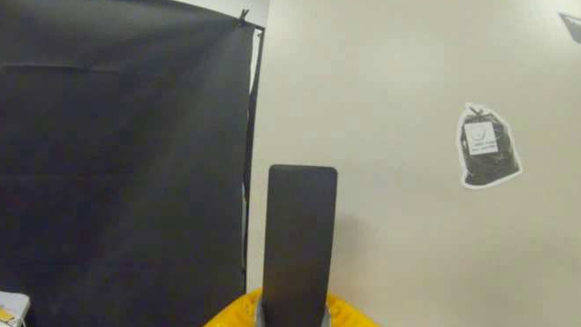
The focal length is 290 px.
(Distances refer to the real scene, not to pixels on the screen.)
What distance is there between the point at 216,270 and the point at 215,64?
2.842 ft

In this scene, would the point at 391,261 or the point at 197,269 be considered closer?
the point at 391,261

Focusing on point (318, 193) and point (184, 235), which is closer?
point (318, 193)

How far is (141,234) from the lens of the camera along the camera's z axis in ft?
2.774

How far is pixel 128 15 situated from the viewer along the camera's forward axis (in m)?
0.775

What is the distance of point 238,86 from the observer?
3.389 ft

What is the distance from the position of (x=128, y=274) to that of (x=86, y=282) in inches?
7.42

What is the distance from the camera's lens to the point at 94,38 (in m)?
0.711

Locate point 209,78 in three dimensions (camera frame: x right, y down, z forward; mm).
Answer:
(-294, -360, 973)

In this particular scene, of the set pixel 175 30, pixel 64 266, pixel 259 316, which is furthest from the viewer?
pixel 175 30

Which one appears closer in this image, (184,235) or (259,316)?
(259,316)

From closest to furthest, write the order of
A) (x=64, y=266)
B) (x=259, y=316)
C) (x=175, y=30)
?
(x=259, y=316) < (x=64, y=266) < (x=175, y=30)

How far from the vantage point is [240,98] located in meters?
1.036

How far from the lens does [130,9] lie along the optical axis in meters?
0.773

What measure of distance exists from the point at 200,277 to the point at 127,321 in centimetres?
37.7

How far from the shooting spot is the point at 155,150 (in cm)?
88.4

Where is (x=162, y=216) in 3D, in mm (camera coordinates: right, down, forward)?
(-427, 195, 863)

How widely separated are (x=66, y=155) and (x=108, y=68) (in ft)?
1.209

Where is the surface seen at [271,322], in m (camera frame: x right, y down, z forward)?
(-0.009, 0.084, 0.114)

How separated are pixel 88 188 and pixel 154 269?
1.287ft

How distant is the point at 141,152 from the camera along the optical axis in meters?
0.867

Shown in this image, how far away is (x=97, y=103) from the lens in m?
0.771

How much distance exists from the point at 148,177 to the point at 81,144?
0.923ft
